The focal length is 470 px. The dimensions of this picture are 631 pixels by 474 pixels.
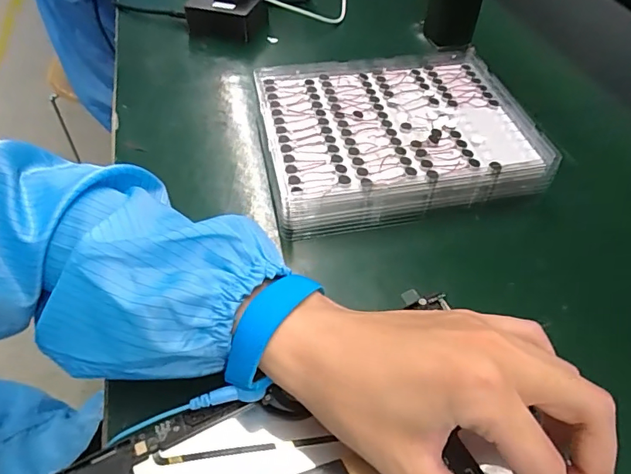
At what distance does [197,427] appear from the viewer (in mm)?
240

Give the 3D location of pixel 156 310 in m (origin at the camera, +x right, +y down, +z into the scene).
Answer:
(-0.074, 0.034, 0.219)

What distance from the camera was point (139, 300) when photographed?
220 millimetres

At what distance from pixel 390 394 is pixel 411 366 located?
0.046 feet

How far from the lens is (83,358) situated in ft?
0.779

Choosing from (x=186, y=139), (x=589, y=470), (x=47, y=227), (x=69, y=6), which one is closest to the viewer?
(x=589, y=470)

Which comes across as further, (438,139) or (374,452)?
(438,139)

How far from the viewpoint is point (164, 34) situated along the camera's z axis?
1.893 feet

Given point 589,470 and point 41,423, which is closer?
point 589,470

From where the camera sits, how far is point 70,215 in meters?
0.279

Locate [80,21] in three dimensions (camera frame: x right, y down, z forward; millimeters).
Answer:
(-448, -410, 902)

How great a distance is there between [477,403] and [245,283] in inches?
4.60

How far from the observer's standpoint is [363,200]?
0.338 meters

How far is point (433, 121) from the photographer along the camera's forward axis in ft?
1.267

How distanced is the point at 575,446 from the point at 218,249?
181 millimetres

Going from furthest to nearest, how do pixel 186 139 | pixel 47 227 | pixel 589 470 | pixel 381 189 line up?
pixel 186 139 → pixel 381 189 → pixel 47 227 → pixel 589 470

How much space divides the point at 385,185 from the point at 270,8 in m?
0.338

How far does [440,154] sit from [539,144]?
0.262 feet

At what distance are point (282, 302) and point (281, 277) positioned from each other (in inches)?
0.64

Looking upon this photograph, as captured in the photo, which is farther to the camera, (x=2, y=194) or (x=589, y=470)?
(x=2, y=194)

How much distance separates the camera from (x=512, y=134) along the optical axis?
37.7 centimetres

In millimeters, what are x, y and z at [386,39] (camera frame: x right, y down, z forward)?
(89, -244, 575)

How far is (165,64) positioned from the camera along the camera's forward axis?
52.4 centimetres
